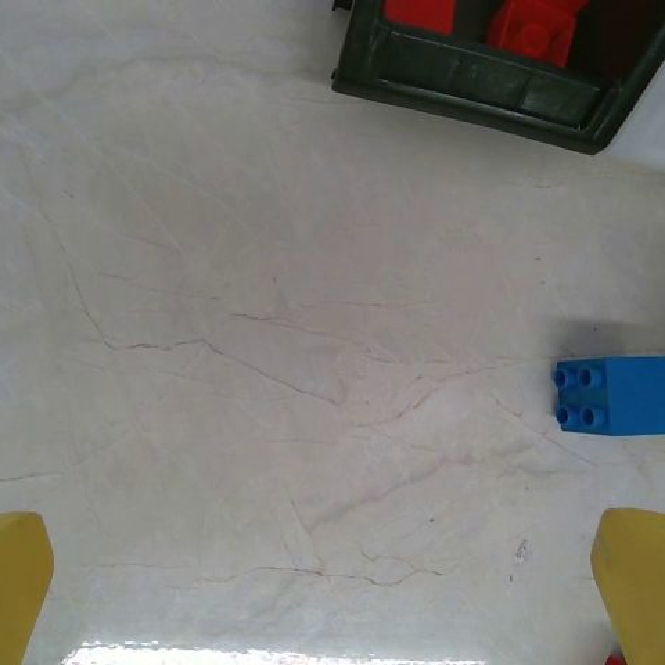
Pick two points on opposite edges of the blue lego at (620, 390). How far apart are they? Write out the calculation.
Physical size ≈ 3.1 cm
Edges: (619, 357), (622, 435)
Apparent size = √((622 - 619)² + (435 - 357)²) = 78 px
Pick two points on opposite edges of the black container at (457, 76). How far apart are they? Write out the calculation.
Physical size ≈ 12.2 cm
Edges: (334, 76), (651, 76)
Apparent size = 651 - 334 = 317 px
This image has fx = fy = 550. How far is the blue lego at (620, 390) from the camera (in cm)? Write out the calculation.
Distance = focal length · physical size / apparent size = 550 · 3.1 / 78 = 21.9 cm
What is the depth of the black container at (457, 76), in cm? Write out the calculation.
Distance = focal length · physical size / apparent size = 550 · 12.2 / 317 = 21.2 cm
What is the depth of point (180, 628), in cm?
20.1
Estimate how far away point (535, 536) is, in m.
0.23
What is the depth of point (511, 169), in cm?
25.2
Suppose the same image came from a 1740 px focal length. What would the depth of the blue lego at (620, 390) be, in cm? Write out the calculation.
Distance = focal length · physical size / apparent size = 1740 · 3.1 / 78 = 69.2 cm
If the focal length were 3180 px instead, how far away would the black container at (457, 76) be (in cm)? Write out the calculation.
Distance = focal length · physical size / apparent size = 3180 · 12.2 / 317 = 122.4 cm
